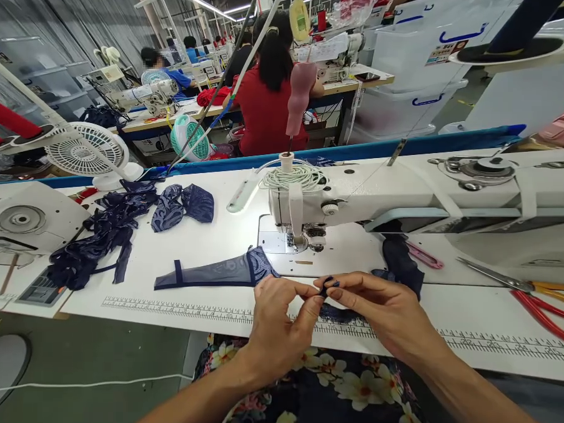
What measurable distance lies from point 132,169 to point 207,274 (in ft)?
1.999

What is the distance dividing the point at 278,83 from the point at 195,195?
2.528 feet

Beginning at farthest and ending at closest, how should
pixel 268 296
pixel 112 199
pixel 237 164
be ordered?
1. pixel 237 164
2. pixel 112 199
3. pixel 268 296

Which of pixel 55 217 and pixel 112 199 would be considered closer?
pixel 55 217

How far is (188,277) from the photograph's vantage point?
0.360 meters

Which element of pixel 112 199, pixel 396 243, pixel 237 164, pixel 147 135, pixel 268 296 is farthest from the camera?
pixel 147 135

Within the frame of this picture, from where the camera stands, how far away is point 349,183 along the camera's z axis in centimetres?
24.4

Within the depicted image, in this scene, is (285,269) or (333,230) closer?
(285,269)

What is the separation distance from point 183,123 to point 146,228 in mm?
858

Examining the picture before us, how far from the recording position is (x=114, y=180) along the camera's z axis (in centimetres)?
58.2

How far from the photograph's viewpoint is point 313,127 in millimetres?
1931

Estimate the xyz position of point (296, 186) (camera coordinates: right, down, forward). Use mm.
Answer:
(13, -33, 203)

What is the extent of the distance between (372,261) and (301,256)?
0.117 metres

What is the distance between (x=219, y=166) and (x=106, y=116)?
139.6 centimetres

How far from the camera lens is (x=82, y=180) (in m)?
0.704

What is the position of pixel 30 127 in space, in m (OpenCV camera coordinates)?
(-0.600, -0.273, 0.333)

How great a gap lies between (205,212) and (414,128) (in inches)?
64.54

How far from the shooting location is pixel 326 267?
0.385 metres

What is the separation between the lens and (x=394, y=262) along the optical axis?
394mm

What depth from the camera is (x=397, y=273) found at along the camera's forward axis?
0.375 meters

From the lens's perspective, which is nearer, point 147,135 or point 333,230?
point 333,230

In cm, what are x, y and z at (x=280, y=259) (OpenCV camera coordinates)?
(-0.6, 12.2, 39.6)

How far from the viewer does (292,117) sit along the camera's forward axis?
0.190 metres
